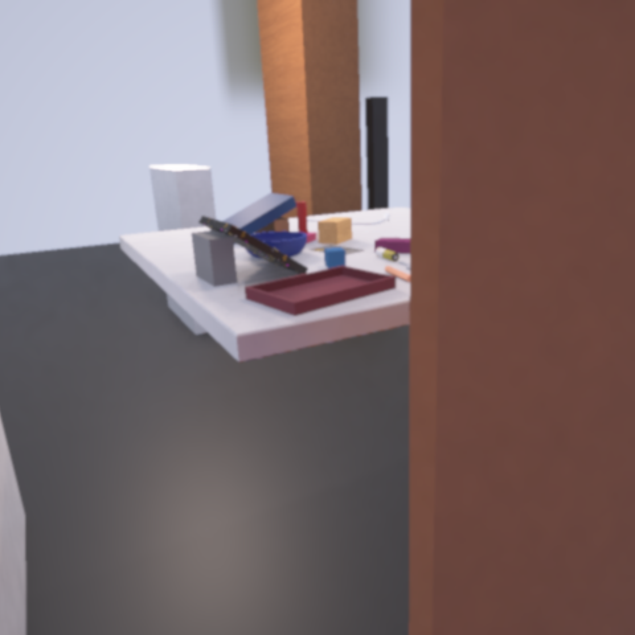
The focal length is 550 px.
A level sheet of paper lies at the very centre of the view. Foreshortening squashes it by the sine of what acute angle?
18°
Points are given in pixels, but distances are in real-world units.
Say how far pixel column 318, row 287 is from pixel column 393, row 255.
18.4 cm
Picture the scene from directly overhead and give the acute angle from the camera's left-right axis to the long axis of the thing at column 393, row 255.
67°
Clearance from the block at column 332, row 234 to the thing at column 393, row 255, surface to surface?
13.9 cm
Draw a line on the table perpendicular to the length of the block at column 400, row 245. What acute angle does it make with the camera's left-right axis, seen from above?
64°
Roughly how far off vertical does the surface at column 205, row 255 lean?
1°
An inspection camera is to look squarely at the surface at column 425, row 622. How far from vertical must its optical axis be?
90°
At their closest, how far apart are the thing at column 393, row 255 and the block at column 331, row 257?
6.7 cm
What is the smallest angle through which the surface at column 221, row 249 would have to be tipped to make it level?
90°
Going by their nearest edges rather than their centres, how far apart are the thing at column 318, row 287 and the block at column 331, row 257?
5.0 cm
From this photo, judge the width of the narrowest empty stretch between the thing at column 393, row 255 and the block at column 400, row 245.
2.6 cm
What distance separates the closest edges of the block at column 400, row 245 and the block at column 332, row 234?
9.3 cm
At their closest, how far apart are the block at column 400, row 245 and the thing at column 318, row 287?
17.0 cm
